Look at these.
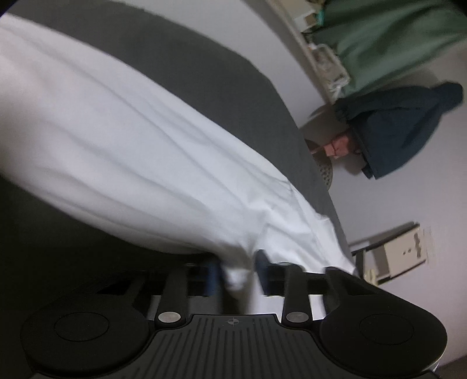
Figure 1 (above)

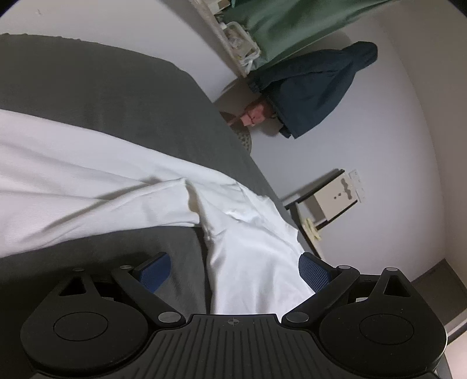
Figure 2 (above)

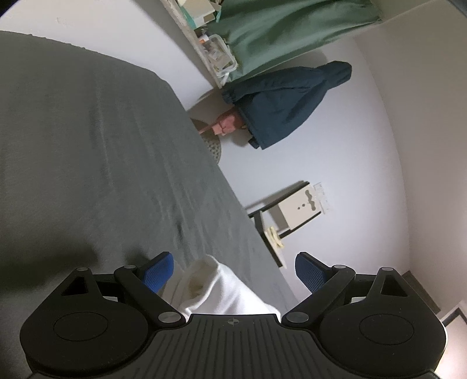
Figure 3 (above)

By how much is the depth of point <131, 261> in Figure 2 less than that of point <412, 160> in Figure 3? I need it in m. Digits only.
1.466
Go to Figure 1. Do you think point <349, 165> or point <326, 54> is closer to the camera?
point <326, 54>
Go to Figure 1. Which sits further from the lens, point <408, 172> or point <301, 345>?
point <408, 172>
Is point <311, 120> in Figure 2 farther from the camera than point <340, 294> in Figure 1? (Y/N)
Y
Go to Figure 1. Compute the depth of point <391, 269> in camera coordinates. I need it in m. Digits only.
1.363
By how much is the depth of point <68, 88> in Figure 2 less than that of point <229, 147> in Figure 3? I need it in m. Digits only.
1.705
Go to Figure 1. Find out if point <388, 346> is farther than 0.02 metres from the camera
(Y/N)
Y
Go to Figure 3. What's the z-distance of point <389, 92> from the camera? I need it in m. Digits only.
1.399
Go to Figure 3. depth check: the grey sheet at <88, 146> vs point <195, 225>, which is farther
point <195, 225>
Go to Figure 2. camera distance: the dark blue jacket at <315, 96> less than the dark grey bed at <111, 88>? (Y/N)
N
